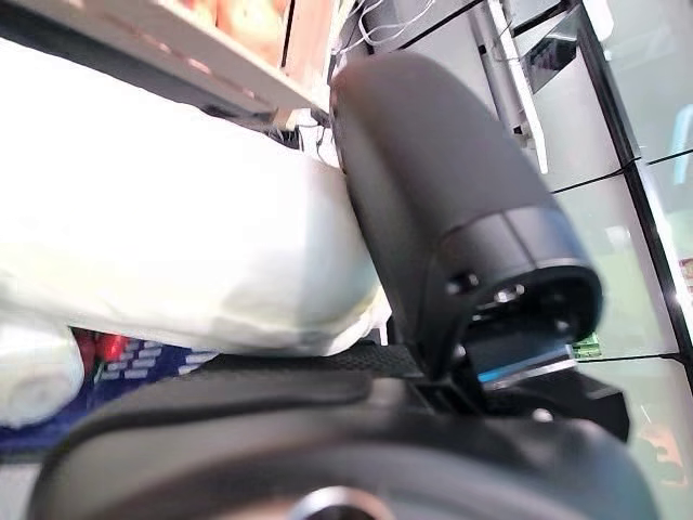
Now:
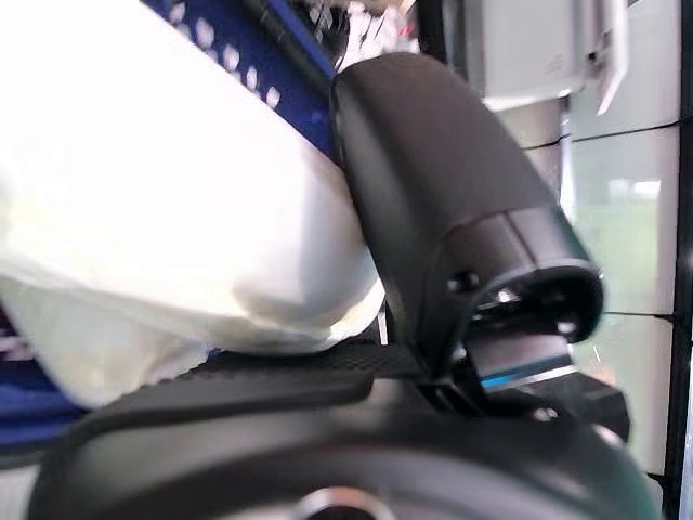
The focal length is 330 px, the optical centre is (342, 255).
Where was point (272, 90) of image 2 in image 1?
hidden
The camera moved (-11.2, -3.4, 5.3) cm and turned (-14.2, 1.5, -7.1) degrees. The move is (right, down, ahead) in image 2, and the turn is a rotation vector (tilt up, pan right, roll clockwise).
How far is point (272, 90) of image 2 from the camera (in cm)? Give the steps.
Match in image 1: hidden, so can't triangulate
Depth by eye: about 31.4 cm
